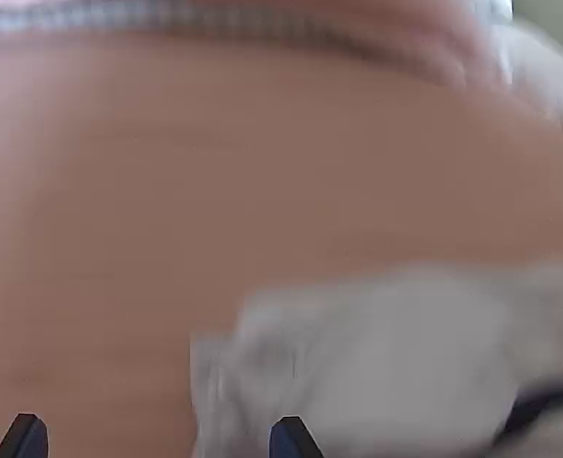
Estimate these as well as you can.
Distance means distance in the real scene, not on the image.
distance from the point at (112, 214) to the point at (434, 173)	12.4 inches
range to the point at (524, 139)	24.3 inches
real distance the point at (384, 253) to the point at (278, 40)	18.6 inches
